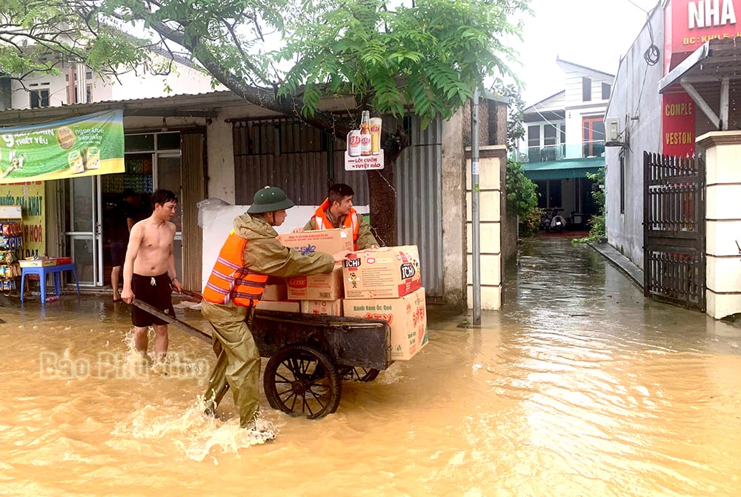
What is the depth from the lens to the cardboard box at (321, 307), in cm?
453.5
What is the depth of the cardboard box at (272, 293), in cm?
471.1
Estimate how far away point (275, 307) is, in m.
4.688
